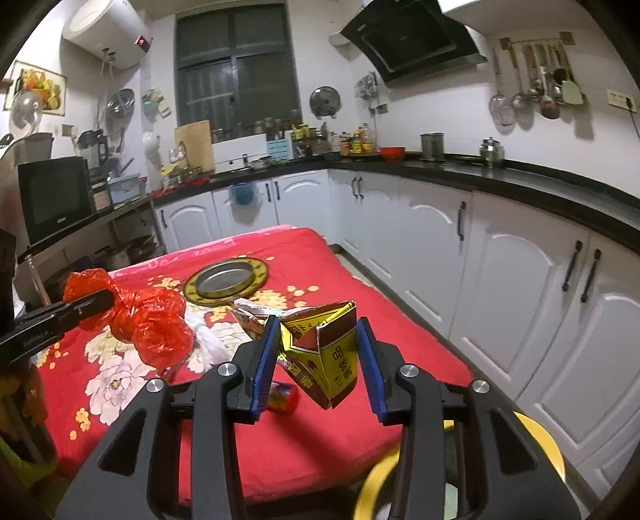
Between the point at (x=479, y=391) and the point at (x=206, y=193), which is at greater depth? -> the point at (x=206, y=193)
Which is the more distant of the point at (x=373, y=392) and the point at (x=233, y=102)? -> the point at (x=233, y=102)
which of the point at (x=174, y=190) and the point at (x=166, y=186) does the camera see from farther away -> the point at (x=166, y=186)
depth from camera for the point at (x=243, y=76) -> approx. 175cm
